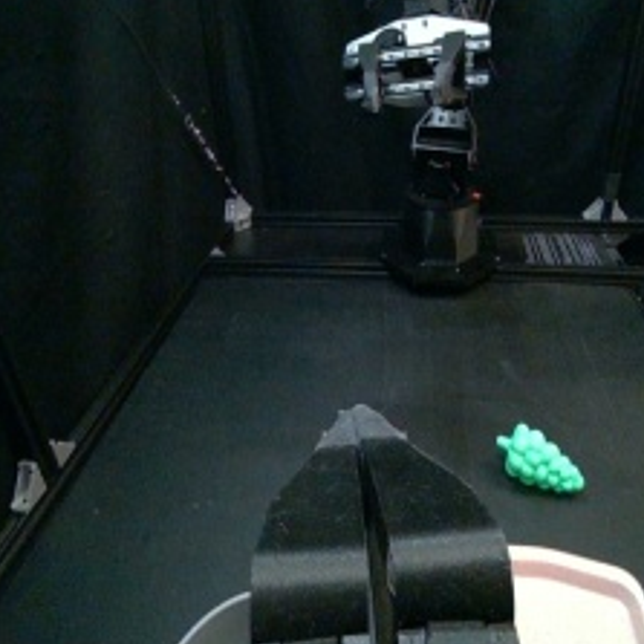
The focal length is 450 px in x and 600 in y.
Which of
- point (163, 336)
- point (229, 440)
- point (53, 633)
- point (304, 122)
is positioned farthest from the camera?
point (304, 122)

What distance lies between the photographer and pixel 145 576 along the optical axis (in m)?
0.44

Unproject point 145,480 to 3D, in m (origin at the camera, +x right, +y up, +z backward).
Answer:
(-0.205, -0.139, -0.531)

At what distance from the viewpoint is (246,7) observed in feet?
3.17

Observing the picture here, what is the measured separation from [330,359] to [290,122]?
1.727 feet

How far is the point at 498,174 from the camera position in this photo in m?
0.98

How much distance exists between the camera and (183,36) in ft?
2.80

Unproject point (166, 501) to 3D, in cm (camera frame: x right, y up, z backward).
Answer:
(-17.3, -14.9, -50.4)

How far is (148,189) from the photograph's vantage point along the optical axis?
0.76 meters

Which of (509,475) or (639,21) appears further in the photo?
(639,21)

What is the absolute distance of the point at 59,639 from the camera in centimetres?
40.7

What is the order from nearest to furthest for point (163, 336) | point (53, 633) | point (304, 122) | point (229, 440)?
point (53, 633) < point (229, 440) < point (163, 336) < point (304, 122)

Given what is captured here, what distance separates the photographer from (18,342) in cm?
53.0

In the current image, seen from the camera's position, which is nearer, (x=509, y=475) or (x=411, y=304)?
(x=509, y=475)

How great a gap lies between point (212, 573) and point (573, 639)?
320 mm

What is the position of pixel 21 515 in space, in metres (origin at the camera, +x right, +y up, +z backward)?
(-0.330, -0.160, -0.504)

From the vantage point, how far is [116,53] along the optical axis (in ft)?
2.26

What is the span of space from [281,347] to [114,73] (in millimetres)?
389

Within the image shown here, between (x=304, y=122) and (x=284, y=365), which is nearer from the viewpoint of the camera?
(x=284, y=365)

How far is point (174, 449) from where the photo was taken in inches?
22.21

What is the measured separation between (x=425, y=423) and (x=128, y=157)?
536 millimetres

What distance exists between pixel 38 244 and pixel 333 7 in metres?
0.68

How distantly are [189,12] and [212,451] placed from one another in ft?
2.16
